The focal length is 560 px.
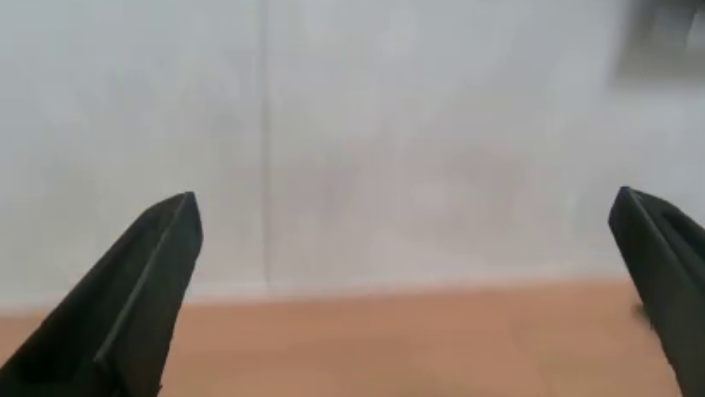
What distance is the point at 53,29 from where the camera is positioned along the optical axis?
0.581 m

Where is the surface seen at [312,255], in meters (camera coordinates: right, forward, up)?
(-0.056, 0.778, -0.080)

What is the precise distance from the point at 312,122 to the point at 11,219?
1.238 ft

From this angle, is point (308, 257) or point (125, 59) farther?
point (308, 257)

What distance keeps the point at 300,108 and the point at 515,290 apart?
1.397 feet

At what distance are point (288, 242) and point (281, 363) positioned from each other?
186 millimetres

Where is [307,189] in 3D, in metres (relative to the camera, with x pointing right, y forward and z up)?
(-0.058, 0.728, 0.012)

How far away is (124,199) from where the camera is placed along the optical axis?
0.684 m

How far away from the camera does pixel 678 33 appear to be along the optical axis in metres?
0.642

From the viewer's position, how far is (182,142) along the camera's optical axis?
665mm

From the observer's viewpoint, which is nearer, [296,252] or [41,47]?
[41,47]

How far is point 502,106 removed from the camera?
0.732 meters

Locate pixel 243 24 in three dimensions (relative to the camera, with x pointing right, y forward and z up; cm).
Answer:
(-11.7, 61.7, 18.8)

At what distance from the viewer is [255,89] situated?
0.653 m

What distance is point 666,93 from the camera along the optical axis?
77.7 cm

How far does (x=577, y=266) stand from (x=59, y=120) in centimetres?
77.1

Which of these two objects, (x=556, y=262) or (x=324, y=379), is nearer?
(x=324, y=379)

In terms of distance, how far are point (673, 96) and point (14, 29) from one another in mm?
824

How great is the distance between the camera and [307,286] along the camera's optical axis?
2.552 ft

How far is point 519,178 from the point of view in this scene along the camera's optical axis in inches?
31.20

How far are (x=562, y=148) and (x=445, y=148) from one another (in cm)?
17.7
